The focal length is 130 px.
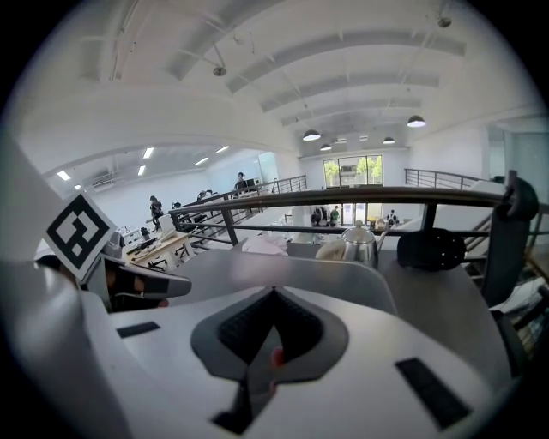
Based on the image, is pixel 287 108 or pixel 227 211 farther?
pixel 287 108

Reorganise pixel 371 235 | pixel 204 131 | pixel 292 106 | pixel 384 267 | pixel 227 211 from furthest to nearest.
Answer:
pixel 292 106, pixel 204 131, pixel 227 211, pixel 384 267, pixel 371 235

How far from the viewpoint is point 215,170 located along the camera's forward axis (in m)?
5.67

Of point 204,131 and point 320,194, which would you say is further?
point 204,131

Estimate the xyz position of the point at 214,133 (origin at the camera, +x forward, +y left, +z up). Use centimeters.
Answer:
(240.4, 138.9, 196.5)

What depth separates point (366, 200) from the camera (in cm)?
54.9

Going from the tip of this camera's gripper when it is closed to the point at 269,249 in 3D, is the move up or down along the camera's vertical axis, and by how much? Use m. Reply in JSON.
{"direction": "down", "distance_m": 0.063}

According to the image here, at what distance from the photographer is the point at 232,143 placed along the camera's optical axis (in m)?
2.91

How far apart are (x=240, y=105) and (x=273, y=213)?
3.51 m

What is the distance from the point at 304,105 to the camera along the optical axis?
11.202 ft

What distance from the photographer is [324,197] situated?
2.142 ft

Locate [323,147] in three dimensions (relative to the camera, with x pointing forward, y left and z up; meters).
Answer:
(5.395, -2.244, 3.483)

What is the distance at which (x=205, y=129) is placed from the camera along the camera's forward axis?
221.1 cm

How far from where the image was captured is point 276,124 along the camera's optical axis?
173.08 inches

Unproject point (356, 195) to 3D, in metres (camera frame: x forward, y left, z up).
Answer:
(0.571, -0.395, 0.123)

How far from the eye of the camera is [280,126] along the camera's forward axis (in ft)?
15.10

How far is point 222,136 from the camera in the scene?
2.61 metres

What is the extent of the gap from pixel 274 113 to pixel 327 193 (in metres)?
5.00

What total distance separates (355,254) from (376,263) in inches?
3.37

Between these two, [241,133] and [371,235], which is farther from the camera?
[241,133]

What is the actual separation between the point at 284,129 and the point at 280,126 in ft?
0.98

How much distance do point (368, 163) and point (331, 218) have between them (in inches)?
136.01

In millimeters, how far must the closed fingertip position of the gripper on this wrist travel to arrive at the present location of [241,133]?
3959

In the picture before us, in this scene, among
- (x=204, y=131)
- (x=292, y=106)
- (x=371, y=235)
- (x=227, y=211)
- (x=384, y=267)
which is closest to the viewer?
(x=371, y=235)

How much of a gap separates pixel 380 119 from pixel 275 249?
6.71 m

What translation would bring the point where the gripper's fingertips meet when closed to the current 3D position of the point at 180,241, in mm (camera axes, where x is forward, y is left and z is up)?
(1091, 1020, -167)

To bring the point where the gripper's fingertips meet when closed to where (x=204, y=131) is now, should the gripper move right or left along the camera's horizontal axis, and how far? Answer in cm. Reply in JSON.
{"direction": "left", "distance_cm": 150.5}
